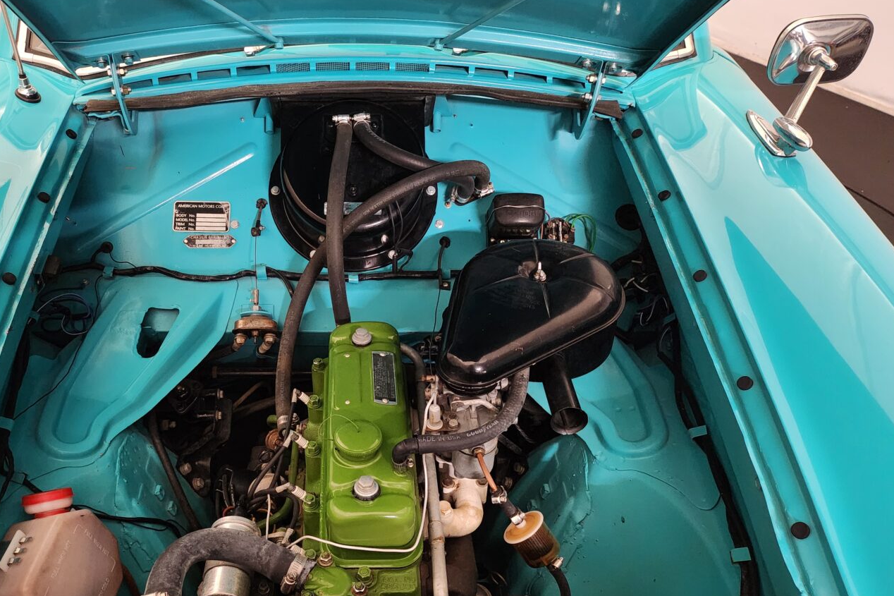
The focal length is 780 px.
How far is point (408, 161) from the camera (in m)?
1.15
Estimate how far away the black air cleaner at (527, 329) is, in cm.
100.0
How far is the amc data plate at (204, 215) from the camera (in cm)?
126.5
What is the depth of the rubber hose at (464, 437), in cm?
96.5
